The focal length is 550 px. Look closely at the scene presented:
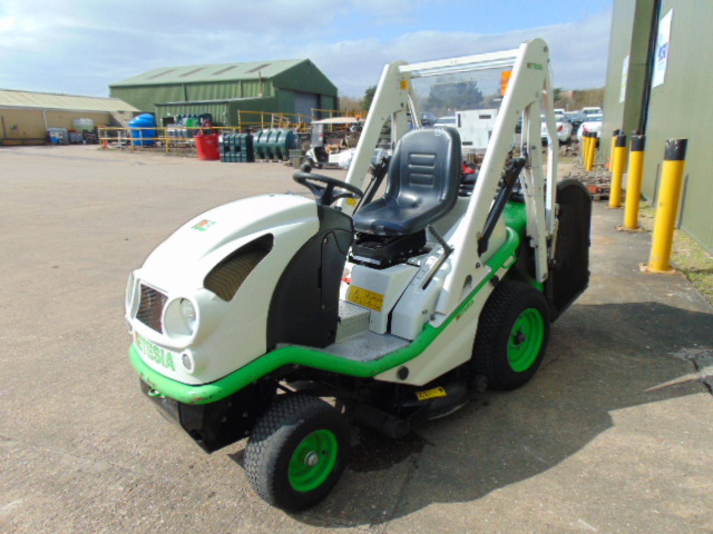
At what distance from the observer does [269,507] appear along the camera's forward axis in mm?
2545

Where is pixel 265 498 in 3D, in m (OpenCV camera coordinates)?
(-0.40, 1.01, 2.39)

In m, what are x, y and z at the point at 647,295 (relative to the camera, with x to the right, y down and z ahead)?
(2.65, 0.26, 5.02)

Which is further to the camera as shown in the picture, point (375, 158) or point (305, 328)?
point (375, 158)

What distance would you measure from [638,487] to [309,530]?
1.54 meters

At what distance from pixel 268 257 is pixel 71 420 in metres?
1.84

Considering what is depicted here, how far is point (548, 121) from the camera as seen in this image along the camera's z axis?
11.8 feet

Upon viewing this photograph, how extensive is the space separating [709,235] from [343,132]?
69.5ft

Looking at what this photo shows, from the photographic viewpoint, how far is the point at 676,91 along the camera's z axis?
823cm

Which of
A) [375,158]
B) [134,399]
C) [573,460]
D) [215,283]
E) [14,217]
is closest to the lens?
[215,283]

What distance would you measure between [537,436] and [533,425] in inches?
4.2

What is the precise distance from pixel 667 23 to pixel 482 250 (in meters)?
8.38

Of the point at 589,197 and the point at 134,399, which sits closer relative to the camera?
the point at 134,399

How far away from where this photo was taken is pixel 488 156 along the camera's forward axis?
310 centimetres

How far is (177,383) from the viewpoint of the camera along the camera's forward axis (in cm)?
234

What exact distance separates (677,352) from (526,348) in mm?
1162

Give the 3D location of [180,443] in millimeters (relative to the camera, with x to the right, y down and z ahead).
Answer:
(-974, 978, 3047)

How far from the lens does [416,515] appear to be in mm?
2455

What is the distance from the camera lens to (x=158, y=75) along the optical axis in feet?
163

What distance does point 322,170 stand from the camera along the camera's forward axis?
747 inches

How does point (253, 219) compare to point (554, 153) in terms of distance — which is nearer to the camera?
point (253, 219)

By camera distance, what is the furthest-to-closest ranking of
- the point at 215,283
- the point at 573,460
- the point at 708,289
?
the point at 708,289 → the point at 573,460 → the point at 215,283

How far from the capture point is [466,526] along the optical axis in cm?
237
